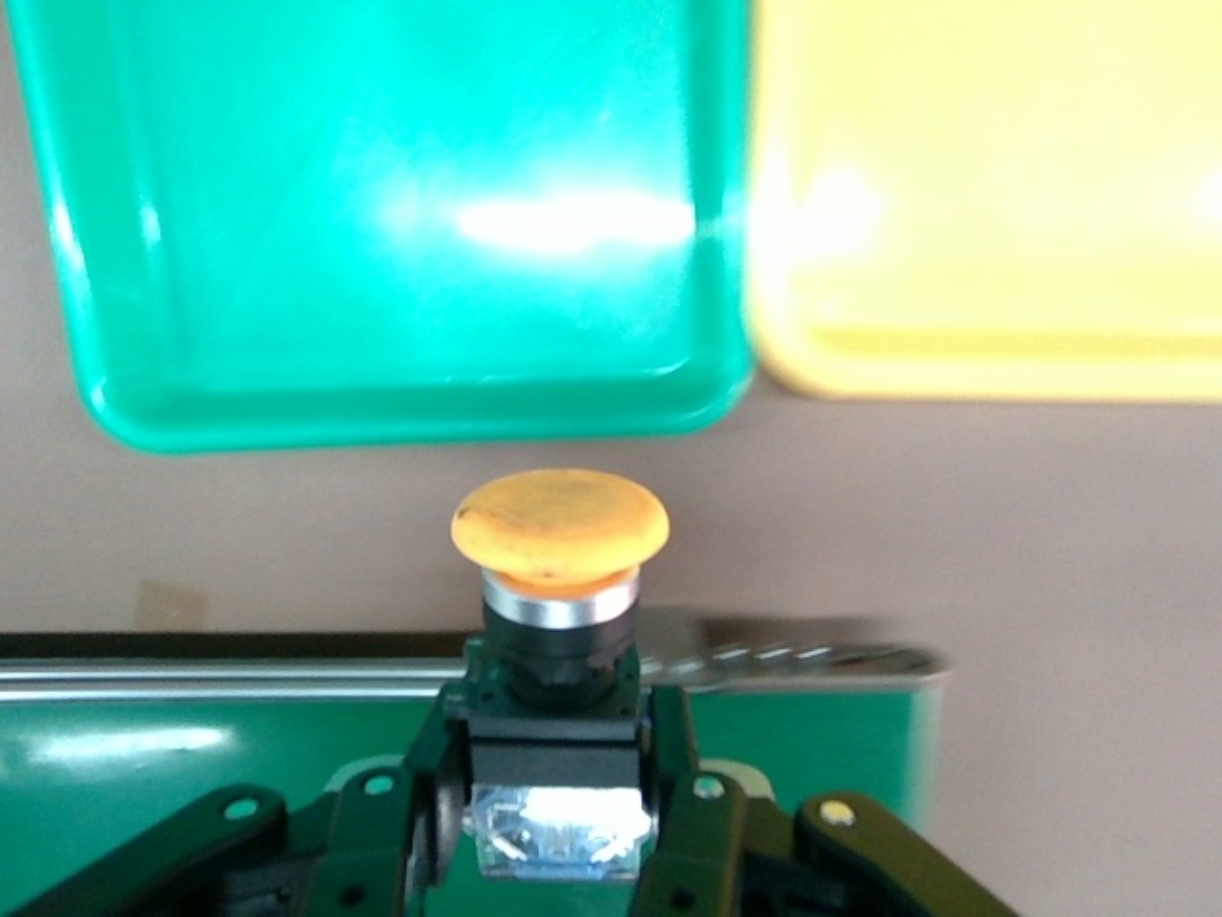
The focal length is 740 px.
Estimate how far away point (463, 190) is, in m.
0.284
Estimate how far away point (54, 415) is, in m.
0.302
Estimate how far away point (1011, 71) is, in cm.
27.6
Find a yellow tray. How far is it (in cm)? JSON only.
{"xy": [986, 205], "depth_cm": 28.7}
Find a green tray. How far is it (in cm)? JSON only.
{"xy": [379, 220], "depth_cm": 28.7}
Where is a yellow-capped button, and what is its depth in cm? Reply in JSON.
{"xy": [562, 533], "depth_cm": 13.2}
